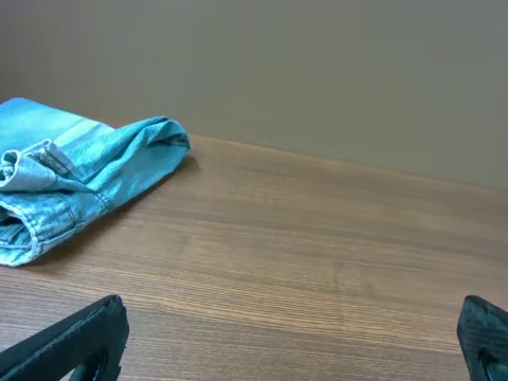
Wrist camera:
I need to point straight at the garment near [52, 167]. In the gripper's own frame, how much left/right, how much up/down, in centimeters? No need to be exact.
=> left by 22, down by 4
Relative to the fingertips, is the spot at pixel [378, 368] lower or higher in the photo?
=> lower
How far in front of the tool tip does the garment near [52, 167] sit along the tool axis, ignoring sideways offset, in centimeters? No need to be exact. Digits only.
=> 22
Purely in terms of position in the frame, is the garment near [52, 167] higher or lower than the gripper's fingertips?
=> higher
